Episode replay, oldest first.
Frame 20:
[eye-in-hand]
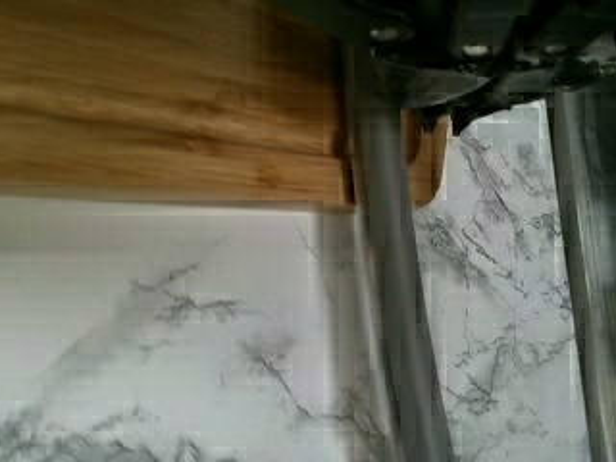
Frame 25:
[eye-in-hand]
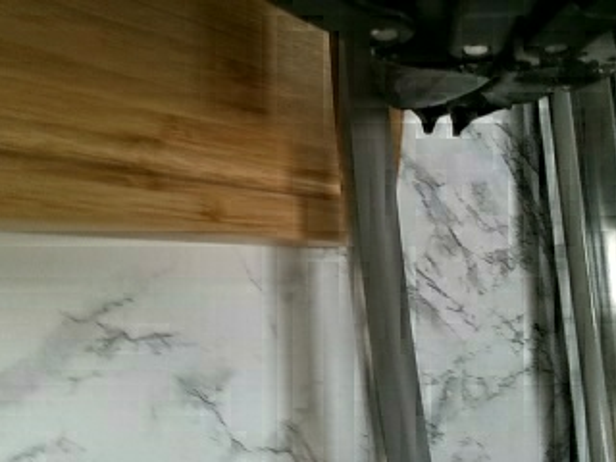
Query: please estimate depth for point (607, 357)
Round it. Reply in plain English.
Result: Around 0.30 m.
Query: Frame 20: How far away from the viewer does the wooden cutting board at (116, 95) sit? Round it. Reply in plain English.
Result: 0.14 m.
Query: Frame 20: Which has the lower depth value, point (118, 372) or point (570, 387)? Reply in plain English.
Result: Point (118, 372) is in front.
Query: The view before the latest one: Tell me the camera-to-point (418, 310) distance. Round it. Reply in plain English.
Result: Close to 0.18 m.
